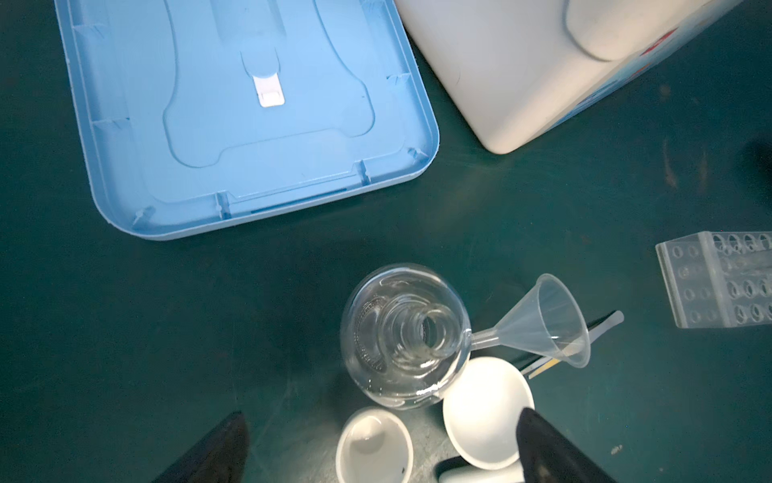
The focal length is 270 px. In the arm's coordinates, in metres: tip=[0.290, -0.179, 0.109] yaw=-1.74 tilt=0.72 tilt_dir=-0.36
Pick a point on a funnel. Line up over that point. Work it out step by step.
Funnel: pixel (543, 327)
Where the gripper would land: (362, 387)
Error right in the picture: about 0.121 m
Error up in the picture: about 0.028 m
Picture right, in the arm's axes = (cos(yaw), sin(yaw)) = (cos(-1.74), sin(-1.74)) = (-0.168, -0.986)
Picture up, in the arm's axes = (-sin(yaw), cos(yaw)) = (0.986, -0.168)
Move = error right * picture right + error up * picture up = 0.121 * (-0.168, -0.986) + 0.028 * (0.986, -0.168) = (0.007, -0.124) m
New position = tip + move = (0.290, -0.179) + (0.007, -0.124) = (0.297, -0.303) m
Distance to move = sqrt(0.007^2 + (-0.124)^2) = 0.124 m
Lined up to begin with (within 0.02 m)? 0.124 >= 0.02, so no
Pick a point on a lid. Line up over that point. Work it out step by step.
Lid: pixel (253, 109)
Where the gripper would land: (362, 387)
Error right in the picture: about -0.082 m
Error up in the picture: about 0.181 m
Picture right, in the arm's axes = (cos(yaw), sin(yaw)) = (cos(-1.74), sin(-1.74)) = (-0.168, -0.986)
Picture up, in the arm's axes = (-sin(yaw), cos(yaw)) = (0.986, -0.168)
Move = error right * picture right + error up * picture up = -0.082 * (-0.168, -0.986) + 0.181 * (0.986, -0.168) = (0.192, 0.050) m
New position = tip + move = (0.290, -0.179) + (0.192, 0.050) = (0.482, -0.129) m
Distance to move = sqrt(0.192^2 + 0.050^2) = 0.198 m
Lined up to begin with (within 0.02 m)? 0.198 >= 0.02, so no
